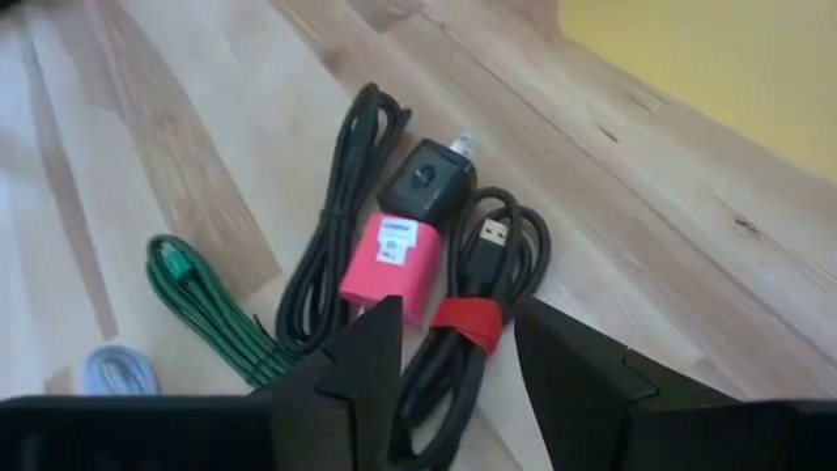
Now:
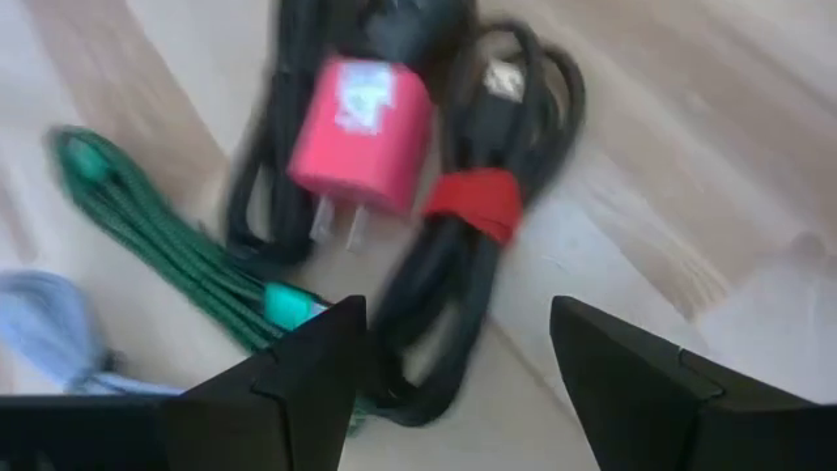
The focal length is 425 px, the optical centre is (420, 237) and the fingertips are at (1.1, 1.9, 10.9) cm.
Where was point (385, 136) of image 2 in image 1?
[409, 270]
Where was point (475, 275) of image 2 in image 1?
[468, 374]
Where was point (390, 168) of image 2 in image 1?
[411, 292]
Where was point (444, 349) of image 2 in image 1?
[443, 429]
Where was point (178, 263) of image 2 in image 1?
[239, 348]
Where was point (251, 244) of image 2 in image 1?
[300, 338]
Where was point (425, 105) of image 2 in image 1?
[438, 247]
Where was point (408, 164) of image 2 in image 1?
[423, 288]
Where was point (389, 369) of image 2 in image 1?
[401, 441]
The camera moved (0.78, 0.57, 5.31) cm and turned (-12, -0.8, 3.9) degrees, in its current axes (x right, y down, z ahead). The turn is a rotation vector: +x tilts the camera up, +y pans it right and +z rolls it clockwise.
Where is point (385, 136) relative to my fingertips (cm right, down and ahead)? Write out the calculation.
Match in image 1: (409, 270)
Lens distortion: small
Without the rotation = (409, 270) rotated by (12, 0.8, -3.9) degrees = (414, 181)
Parallax in y = 181 - 136 = 45 px
Pixels from centre = 181 - 237 = -56 px
Depth = (focal length × move down - pixels from centre × move ahead) / parallax = (425 × 0.57 - (-56) × 5.31) / 45 = (242.25 - (-297.36)) / 45 = 539.61 / 45 = 12.0 cm
Right of the camera = (x - centre x) × depth / focal length = (385 - 420) × 12.0 / 425 = -1.0 cm
Down from the camera = (y - centre y) × depth / focal length = (136 - 237) × 12.0 / 425 = -2.9 cm
Offset = (right, down, depth) - fingertips = (-1.0, -2.9, 12.0) - (1.1, 1.9, 10.9) = (-2.1, -4.8, 1.1) cm
Is that point where the fingertips would close? no
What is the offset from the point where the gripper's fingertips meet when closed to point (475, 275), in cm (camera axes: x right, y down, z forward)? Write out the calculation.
Match in image 1: (468, 374)
Lens distortion: small
Without the rotation = (468, 374) rotated by (12, 0.8, -3.9) degrees = (478, 277)
Parallax in x = 478 - 475 = 3 px, too small to triangulate
Depth by eye ≈ 11.7 cm
Right of the camera = (x - centre x) × depth / focal length = (475 - 420) × 11.7 / 425 = 1.5 cm
Down from the camera = (y - centre y) × depth / focal length = (275 - 237) × 11.7 / 425 = 1.0 cm
Offset = (right, down, depth) - fingertips = (1.5, 1.0, 11.7) - (1.1, 1.9, 10.9) = (0.4, -0.9, 0.8) cm
Is that point where the fingertips would close? maybe
